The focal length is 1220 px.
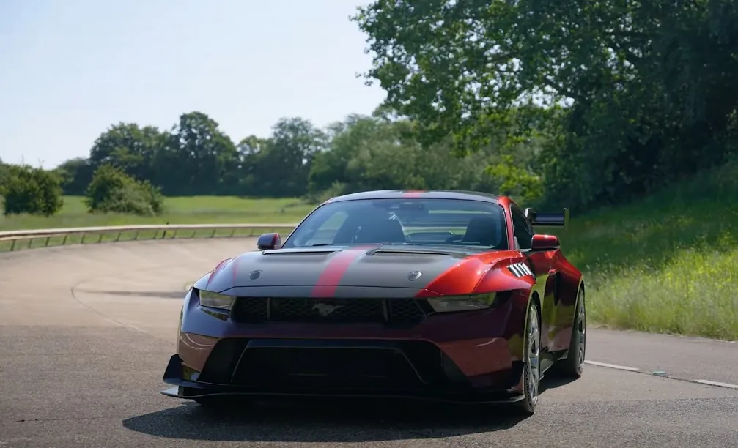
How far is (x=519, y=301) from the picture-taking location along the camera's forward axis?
7004 millimetres

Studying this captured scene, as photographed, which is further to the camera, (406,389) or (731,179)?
(731,179)

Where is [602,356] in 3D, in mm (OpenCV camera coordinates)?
(2354, 1336, 12312)

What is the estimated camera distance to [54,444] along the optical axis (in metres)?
6.14

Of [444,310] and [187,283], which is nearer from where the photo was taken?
[444,310]

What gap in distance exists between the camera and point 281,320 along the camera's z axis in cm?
672

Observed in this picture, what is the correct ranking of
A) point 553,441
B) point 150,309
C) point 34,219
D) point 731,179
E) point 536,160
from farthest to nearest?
1. point 34,219
2. point 536,160
3. point 731,179
4. point 150,309
5. point 553,441

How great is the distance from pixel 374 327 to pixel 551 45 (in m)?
33.5

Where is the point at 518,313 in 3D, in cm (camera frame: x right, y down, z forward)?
(85, 51, 695)

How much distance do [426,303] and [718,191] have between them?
101 feet

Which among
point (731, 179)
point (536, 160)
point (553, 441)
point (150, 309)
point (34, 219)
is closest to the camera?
point (553, 441)

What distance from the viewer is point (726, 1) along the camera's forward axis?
3419 cm

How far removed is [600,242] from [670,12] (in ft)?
26.0

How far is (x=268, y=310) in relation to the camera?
22.2ft

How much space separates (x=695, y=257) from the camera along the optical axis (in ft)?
83.3

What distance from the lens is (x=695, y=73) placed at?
35.4 meters

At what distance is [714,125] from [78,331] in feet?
92.8

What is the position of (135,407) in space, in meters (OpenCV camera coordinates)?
(-1.46, 1.15, 7.63)

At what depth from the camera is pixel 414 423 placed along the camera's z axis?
695cm

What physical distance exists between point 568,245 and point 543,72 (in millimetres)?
7565

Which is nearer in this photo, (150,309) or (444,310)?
(444,310)

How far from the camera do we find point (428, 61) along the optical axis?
4253cm

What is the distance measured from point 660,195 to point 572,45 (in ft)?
18.6
